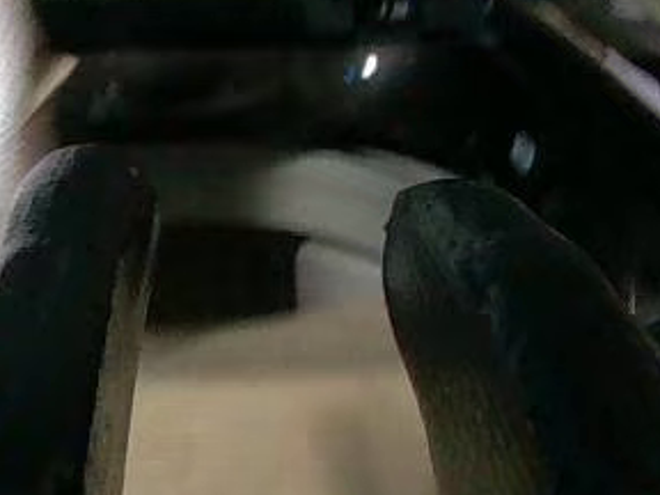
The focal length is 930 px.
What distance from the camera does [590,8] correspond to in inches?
37.41

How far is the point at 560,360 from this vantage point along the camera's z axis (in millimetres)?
70

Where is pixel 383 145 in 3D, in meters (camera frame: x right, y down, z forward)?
(0.035, -0.069, 0.633)

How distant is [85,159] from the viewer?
8.9cm

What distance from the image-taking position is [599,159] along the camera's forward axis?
1.457 feet

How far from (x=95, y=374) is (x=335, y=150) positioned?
0.593m

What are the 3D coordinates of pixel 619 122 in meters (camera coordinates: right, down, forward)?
(0.133, -0.059, 0.450)

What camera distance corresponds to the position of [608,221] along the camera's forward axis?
41.2 cm

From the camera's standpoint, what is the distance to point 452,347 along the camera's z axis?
8.3cm

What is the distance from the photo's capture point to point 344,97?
635 millimetres

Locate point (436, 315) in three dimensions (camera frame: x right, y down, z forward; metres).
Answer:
(0.009, 0.006, 0.087)

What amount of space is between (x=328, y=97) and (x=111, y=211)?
568 millimetres

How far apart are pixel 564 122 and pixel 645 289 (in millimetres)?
143

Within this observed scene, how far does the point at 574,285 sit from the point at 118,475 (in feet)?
0.124

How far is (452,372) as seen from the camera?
0.276 ft

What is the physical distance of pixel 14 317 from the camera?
0.065 m
